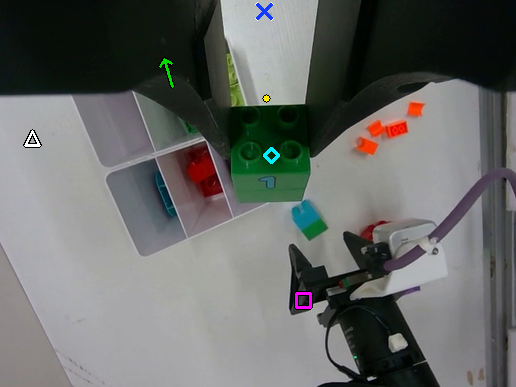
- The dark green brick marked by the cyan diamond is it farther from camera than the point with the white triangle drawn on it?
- No.
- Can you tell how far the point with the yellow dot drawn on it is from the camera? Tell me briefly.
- Roughly 41 cm from the viewpoint.
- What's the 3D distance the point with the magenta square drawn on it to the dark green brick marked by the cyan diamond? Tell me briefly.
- 21 cm
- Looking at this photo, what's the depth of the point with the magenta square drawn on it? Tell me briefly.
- Roughly 30 cm from the viewpoint.
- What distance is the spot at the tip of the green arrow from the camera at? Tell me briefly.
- 5 cm from the camera.
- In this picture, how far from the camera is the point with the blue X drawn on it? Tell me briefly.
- It's roughly 38 cm from the lens.
